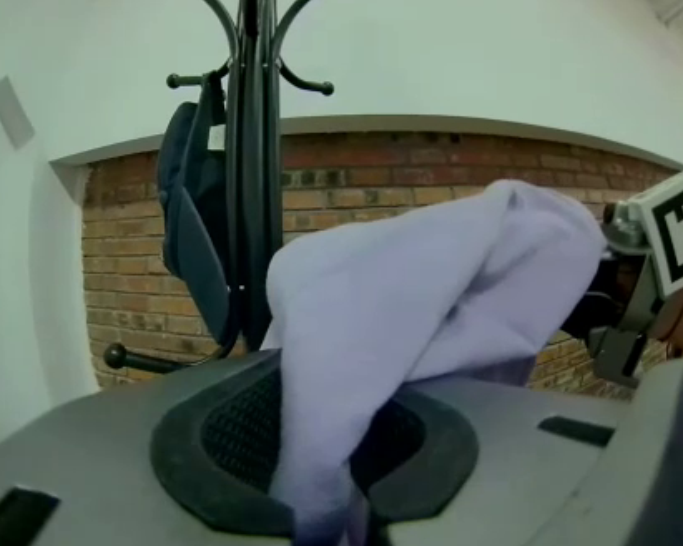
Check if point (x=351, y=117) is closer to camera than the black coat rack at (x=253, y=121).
No.

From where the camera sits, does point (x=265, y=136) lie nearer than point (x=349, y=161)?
Yes.

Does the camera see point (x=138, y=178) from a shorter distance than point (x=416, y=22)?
No.

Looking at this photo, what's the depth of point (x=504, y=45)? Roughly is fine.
0.49m.

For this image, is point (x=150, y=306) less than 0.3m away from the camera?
No.

